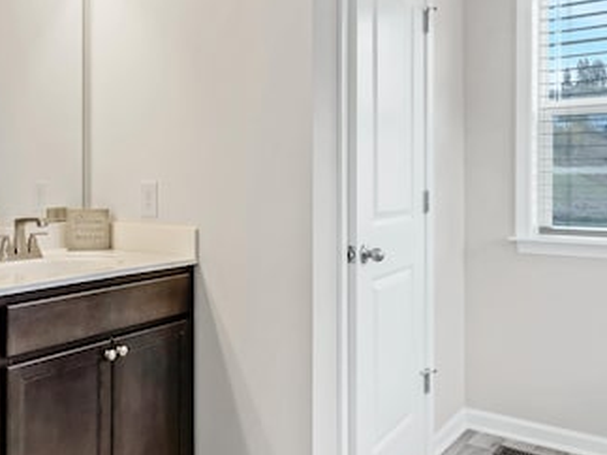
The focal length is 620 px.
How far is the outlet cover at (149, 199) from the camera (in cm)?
228.5
